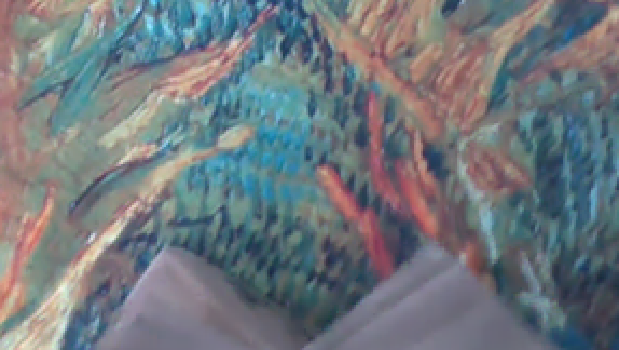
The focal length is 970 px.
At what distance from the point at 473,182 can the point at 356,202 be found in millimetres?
58

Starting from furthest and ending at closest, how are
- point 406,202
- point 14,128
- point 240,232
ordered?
point 406,202 → point 240,232 → point 14,128

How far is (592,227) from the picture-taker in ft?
1.61

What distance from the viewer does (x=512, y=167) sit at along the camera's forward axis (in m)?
0.47

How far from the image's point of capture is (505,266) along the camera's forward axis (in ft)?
1.56

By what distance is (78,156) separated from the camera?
387 millimetres

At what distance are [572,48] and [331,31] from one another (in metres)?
0.12

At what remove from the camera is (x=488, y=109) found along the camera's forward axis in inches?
18.00

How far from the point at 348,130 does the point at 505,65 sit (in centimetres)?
8.1

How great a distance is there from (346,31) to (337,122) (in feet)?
0.13

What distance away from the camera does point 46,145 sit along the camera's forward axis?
1.249 ft

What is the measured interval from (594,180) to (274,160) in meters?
0.16

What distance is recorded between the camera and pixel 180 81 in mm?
399

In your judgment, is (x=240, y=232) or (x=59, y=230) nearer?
(x=59, y=230)

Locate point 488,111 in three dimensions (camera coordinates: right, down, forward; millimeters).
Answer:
(80, -29, 458)

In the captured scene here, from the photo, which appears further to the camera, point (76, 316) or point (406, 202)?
point (406, 202)

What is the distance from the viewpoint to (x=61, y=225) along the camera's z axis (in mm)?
388

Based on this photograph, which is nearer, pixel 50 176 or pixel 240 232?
pixel 50 176

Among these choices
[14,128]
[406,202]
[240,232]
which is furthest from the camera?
[406,202]

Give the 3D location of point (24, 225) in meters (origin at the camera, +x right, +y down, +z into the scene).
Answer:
(-0.113, 0.021, 0.379)

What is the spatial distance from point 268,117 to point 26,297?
0.411ft

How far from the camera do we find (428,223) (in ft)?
1.50

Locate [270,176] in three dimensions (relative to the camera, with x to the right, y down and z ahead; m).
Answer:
(-0.017, 0.001, 0.422)
